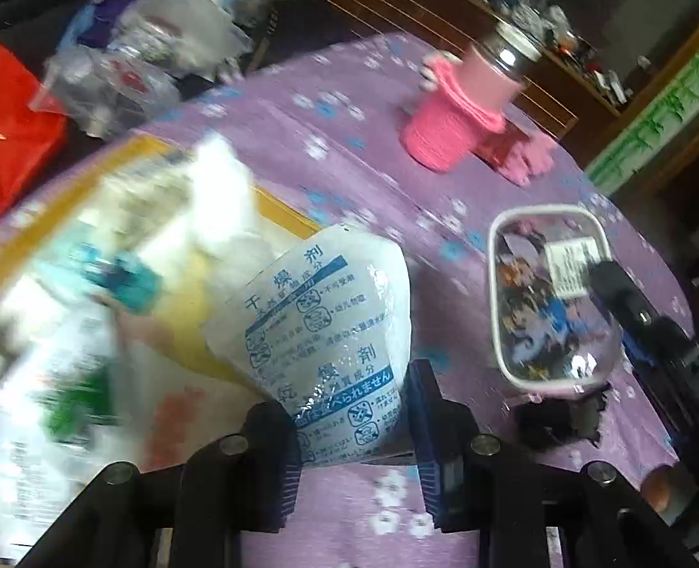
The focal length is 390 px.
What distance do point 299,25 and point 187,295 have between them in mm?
1104

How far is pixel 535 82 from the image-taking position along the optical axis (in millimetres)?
990

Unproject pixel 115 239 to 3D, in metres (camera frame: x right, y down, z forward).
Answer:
(-0.133, -0.024, 0.196)

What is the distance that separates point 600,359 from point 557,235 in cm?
6.9

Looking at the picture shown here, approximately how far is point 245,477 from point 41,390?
127 millimetres

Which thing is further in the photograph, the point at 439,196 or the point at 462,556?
the point at 439,196

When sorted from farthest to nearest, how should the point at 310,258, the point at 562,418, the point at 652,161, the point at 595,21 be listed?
the point at 652,161
the point at 595,21
the point at 562,418
the point at 310,258

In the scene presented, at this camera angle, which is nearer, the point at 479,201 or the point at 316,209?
the point at 316,209

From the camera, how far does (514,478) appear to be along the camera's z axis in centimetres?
6.6

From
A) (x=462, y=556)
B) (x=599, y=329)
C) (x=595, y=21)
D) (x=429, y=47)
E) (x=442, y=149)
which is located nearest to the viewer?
(x=599, y=329)

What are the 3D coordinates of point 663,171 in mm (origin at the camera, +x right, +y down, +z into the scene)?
(1077, -374, 997)

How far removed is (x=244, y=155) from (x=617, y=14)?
1314mm

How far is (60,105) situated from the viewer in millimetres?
491

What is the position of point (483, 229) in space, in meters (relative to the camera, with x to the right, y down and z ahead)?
(0.148, -0.060, 0.417)

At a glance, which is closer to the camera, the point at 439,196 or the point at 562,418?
the point at 562,418

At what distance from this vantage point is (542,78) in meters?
0.974

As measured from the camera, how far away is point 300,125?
0.368 metres

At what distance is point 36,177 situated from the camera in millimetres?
504

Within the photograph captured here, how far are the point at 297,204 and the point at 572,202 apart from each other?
1.589 ft

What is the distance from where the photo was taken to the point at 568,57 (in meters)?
0.937

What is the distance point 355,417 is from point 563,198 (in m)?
0.591

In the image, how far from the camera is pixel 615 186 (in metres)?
1.222

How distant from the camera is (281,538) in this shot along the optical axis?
0.634 ft
